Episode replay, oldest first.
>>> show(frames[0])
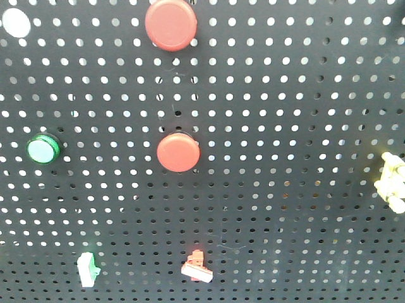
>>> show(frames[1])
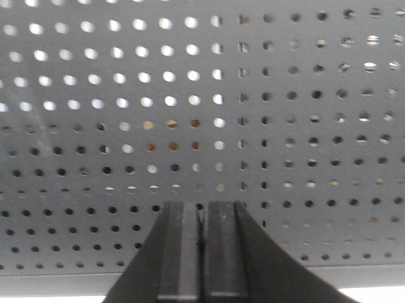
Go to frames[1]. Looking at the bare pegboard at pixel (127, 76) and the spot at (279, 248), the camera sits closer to the spot at (279, 248).
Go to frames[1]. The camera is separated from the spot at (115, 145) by 213 millimetres.
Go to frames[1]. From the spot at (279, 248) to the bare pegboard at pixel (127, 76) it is 153 millimetres.
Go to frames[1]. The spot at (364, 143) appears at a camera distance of 211 millimetres.
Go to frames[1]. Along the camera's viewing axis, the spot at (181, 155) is 214 millimetres out.
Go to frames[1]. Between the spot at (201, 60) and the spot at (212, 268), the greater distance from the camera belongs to the spot at (201, 60).
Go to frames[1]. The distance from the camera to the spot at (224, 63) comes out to 197 millimetres.
